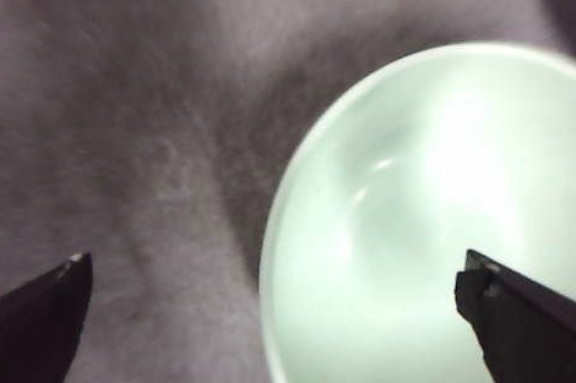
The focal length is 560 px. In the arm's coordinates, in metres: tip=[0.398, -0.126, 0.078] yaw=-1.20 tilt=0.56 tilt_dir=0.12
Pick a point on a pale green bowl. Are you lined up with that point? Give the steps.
Pale green bowl: at (504, 151)
Where the gripper would land: (272, 270)
Offset right in the image ≈ 0.087 m
Offset up in the image ≈ 0.040 m
Image right, in the arm's axes = (cos(yaw), sin(yaw)) = (cos(-1.20), sin(-1.20)) = (0.362, -0.932)
Image up, in the arm's axes = (-sin(yaw), cos(yaw)) = (0.932, 0.362)
Move = offset right · image right + offset up · image up = 0.087 · (0.362, -0.932) + 0.040 · (0.932, 0.362) = (0.069, -0.067) m
Goal = tip + move = (0.398, -0.126) + (0.069, -0.067) = (0.467, -0.193) m
Distance to move = √(0.069² + (-0.067)²) = 0.096 m
Lined up (within 0.02 m)? 0.096 ≥ 0.02, so no
